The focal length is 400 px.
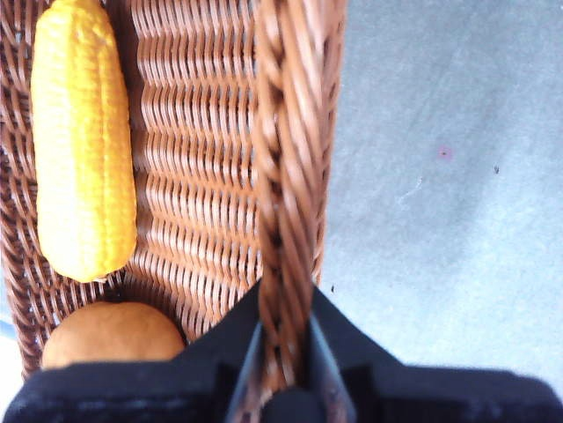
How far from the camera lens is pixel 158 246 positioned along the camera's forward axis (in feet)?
0.683

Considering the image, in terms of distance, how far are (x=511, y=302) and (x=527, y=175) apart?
0.092 metres

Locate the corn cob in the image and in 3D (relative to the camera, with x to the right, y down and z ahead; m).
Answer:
(84, 141), at (-0.094, -0.032, 0.184)

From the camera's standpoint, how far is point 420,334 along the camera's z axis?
0.307m

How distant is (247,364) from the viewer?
0.262 feet

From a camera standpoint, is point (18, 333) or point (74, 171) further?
point (18, 333)

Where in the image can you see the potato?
[110, 334]

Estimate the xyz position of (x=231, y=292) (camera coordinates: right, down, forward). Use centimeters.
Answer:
(-2.6, 3.8, 18.4)

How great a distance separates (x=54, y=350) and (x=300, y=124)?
18.0 cm

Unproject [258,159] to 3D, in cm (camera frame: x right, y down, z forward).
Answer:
(-0.7, -1.2, 9.8)

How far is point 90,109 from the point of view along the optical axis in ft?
0.603

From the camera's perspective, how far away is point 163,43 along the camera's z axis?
0.604 feet

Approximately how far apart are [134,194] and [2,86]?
0.084m

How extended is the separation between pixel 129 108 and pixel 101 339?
115 mm

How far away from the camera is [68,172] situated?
0.184m

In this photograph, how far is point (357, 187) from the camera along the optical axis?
30.3cm

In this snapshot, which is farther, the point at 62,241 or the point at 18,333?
the point at 18,333

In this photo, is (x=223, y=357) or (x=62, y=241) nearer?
(x=223, y=357)

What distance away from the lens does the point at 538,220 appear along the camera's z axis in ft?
0.919
